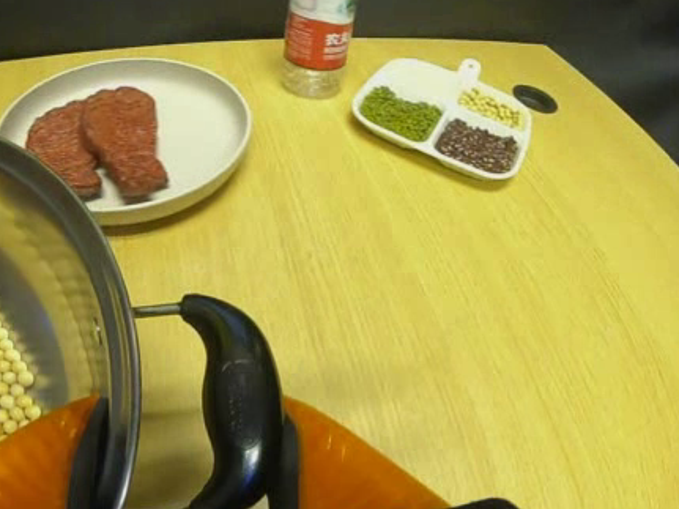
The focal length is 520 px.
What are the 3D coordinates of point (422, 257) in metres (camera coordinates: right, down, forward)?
(0.060, 0.004, 0.360)

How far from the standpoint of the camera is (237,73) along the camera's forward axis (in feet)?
1.574

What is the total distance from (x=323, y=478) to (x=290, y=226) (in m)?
0.269

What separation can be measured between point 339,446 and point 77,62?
1.697 ft

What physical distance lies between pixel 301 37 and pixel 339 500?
42.4 cm

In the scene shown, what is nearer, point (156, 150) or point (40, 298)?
point (40, 298)

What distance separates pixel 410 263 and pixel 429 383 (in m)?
0.098

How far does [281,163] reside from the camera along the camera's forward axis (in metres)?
0.400

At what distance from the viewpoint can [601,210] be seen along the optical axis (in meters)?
0.429

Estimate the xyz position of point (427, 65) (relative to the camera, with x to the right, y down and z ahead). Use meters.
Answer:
(0.107, -0.222, 0.512)

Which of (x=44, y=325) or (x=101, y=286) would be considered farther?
(x=44, y=325)

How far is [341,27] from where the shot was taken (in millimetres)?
409

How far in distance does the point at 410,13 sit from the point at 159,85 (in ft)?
1.094

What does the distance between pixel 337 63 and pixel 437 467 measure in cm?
38.1

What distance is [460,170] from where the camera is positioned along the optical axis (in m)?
0.423

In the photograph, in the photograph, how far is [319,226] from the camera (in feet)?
1.188

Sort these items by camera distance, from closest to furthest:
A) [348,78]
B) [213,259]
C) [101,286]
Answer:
[101,286] → [213,259] → [348,78]

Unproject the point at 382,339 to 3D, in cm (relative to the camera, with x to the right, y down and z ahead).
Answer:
(2.8, 5.9, 31.0)

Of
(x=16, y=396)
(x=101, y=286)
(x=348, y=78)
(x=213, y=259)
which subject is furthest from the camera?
(x=348, y=78)

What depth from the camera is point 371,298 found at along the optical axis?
328 millimetres

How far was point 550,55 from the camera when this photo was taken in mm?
634

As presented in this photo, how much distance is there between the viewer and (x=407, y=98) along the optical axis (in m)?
0.471
